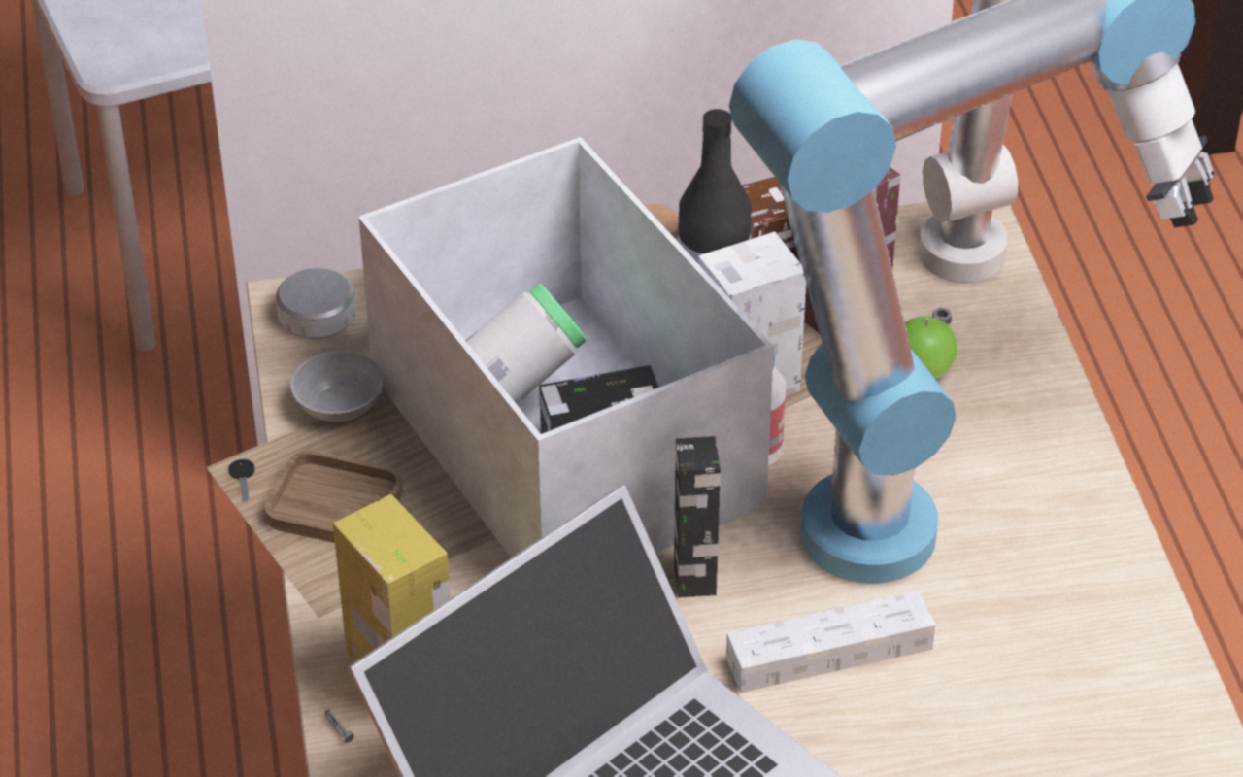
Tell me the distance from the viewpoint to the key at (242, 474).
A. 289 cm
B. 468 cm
A

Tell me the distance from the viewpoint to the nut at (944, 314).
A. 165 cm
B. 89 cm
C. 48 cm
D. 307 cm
D

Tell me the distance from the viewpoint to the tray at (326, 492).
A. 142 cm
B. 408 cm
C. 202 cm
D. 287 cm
D

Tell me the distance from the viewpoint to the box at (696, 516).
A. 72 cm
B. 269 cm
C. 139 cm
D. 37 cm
B

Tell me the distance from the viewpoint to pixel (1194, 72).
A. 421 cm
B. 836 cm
A

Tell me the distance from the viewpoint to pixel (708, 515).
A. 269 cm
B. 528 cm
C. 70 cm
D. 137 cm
A

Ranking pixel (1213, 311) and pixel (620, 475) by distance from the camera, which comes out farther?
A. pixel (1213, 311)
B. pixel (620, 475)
A

